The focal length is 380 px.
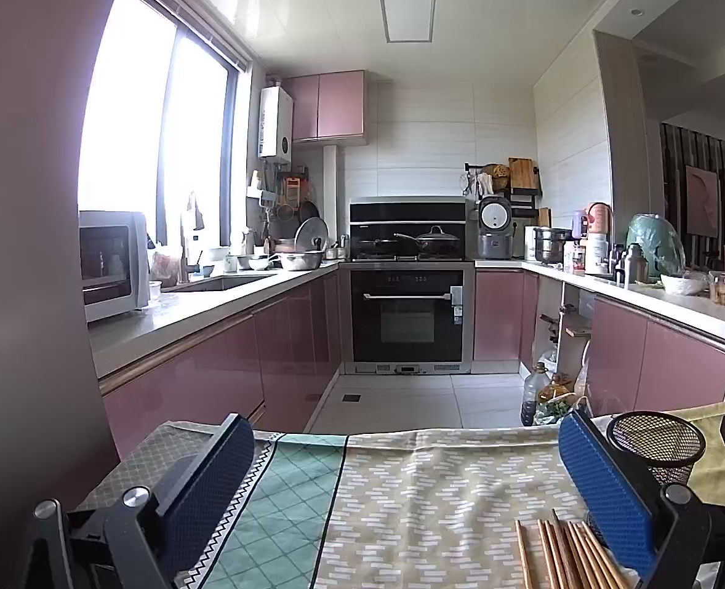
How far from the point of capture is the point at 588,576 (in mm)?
186

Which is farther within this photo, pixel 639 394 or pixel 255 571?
pixel 639 394

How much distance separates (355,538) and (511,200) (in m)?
2.97

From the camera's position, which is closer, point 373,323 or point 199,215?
point 199,215

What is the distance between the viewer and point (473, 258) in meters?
2.53

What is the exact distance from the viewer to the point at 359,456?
0.40 m

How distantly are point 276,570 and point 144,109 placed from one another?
1898 mm

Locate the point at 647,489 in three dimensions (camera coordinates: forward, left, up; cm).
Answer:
(5.8, -6.2, -4.4)

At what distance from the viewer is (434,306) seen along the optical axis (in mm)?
2518

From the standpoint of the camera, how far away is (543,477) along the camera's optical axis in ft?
1.08

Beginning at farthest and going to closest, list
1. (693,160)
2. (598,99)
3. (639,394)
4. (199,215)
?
(693,160) → (598,99) → (199,215) → (639,394)

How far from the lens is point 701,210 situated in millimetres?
2539

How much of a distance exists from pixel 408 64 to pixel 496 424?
8.386 ft

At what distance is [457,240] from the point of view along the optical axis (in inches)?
103.70

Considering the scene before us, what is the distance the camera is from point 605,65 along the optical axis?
149.7cm

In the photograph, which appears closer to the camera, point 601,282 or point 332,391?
point 601,282

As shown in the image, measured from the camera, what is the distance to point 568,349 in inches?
67.22

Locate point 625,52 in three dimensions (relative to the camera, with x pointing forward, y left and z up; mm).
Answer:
(1453, -1457, 1439)

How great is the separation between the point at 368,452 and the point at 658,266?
1716 millimetres

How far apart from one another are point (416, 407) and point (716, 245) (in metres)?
3.47

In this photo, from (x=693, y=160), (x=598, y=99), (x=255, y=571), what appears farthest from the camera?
(x=693, y=160)

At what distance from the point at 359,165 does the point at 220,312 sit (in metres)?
2.33

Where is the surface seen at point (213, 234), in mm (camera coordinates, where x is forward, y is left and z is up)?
(2330, 977, 395)
